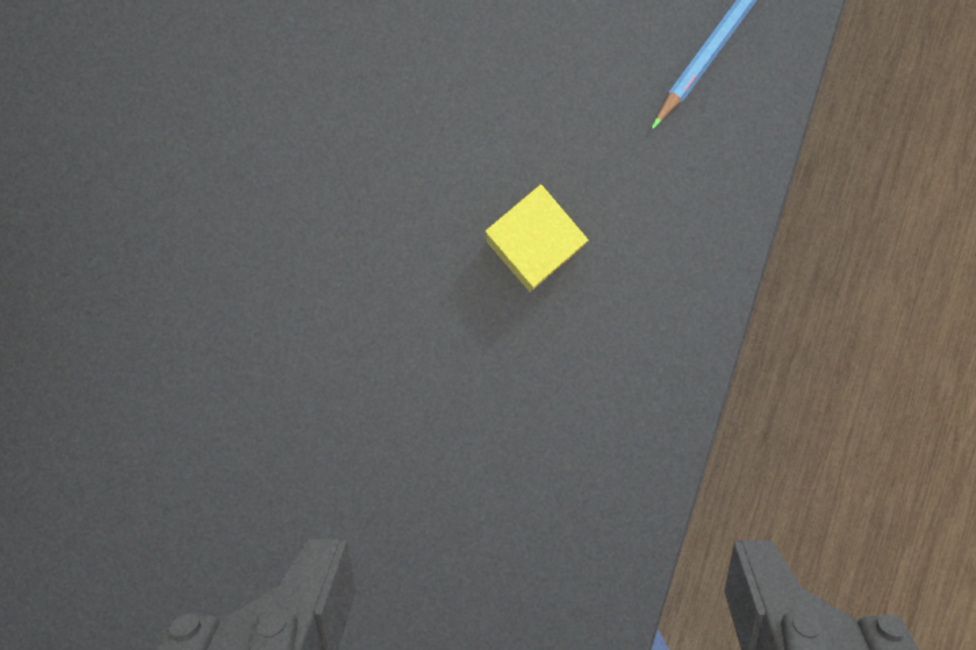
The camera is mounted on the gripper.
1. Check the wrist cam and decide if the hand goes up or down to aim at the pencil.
Go up.
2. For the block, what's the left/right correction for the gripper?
Around 0.3 centimeters left.
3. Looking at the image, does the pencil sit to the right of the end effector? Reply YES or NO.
YES
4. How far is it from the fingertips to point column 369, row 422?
Close to 14.4 centimeters.
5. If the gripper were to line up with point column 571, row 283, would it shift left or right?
The answer is right.
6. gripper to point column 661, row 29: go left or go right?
Point column 661, row 29? right.
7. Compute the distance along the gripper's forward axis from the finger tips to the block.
13.1 centimeters.
